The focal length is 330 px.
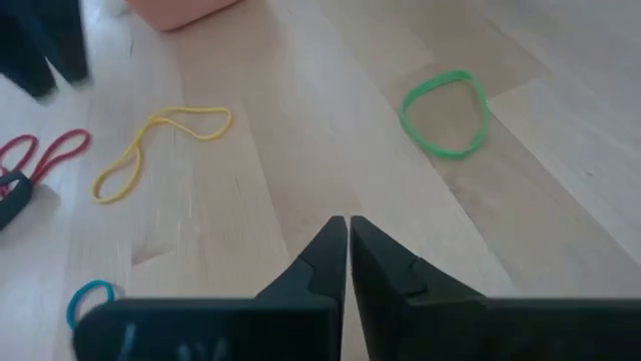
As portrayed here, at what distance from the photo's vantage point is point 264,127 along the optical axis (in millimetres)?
231

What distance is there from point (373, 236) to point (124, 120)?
26.9 centimetres

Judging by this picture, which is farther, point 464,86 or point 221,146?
point 221,146

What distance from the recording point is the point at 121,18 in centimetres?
38.4

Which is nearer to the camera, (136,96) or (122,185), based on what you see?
(122,185)

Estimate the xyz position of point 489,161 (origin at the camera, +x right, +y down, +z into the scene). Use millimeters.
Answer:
(91, -10, 176)

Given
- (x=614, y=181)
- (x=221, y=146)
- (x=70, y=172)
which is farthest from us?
(x=70, y=172)

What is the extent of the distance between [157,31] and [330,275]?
0.376 meters

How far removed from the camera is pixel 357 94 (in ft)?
0.743

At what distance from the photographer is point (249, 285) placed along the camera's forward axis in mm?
172

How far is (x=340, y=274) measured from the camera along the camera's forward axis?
6.7 cm

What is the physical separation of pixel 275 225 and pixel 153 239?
0.265 ft

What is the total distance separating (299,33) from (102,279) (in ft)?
0.766

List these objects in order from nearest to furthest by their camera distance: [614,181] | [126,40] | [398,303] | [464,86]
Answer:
[398,303] < [614,181] < [464,86] < [126,40]

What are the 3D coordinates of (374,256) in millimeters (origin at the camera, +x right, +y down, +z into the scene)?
(12, 17, 76)

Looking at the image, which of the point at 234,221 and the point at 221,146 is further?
the point at 221,146

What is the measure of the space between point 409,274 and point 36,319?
23.3 centimetres

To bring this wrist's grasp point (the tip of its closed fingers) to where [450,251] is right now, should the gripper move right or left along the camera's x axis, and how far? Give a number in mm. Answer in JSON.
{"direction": "right", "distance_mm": 51}

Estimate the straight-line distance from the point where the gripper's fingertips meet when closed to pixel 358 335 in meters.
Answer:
0.064

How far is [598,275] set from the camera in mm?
137

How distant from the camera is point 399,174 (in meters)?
0.185

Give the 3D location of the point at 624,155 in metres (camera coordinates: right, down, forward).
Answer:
(0.150, -0.013, 0.161)

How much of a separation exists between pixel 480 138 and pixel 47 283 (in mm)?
276

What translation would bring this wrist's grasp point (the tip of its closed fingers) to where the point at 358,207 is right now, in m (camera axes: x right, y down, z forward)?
(0.010, -0.004, 0.072)

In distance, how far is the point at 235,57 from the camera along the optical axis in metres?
0.285

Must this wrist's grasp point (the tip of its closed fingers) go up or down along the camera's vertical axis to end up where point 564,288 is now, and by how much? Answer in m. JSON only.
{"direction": "down", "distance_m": 0.027}

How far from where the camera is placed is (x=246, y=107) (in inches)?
9.71
